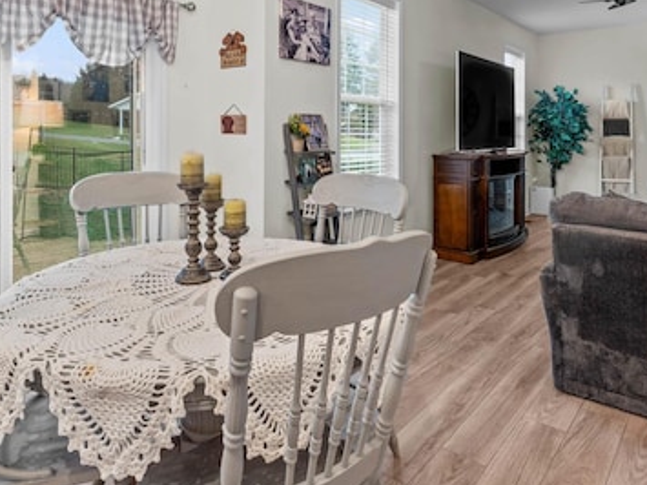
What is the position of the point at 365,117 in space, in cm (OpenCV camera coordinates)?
(35, -105, 427)

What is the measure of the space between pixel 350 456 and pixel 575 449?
1443 mm

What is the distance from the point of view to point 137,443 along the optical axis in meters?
0.98

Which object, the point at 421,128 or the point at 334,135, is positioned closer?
the point at 334,135

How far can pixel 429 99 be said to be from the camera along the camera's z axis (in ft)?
16.0

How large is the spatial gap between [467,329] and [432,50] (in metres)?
2.85

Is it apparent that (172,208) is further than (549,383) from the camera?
Yes

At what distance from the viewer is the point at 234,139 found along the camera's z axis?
3383 millimetres

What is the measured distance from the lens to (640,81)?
6.81 meters

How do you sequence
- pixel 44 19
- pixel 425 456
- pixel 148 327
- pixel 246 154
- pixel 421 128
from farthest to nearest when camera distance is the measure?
1. pixel 421 128
2. pixel 246 154
3. pixel 44 19
4. pixel 425 456
5. pixel 148 327

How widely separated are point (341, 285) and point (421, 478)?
138 cm

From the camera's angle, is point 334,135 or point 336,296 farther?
point 334,135

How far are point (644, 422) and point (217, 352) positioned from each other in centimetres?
205

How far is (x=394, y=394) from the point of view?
3.57ft

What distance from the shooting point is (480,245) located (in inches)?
197

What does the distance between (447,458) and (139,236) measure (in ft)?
7.16

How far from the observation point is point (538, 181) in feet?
25.0

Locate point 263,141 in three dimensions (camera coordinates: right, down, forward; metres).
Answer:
(-0.38, -0.65, 3.28)

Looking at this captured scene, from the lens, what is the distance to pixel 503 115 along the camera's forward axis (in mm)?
5773

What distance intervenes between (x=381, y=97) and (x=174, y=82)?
1861 millimetres

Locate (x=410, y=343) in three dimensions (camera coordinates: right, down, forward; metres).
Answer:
(0.17, 0.19, 1.06)

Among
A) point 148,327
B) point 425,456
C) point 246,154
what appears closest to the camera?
point 148,327

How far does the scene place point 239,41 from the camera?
3.24m
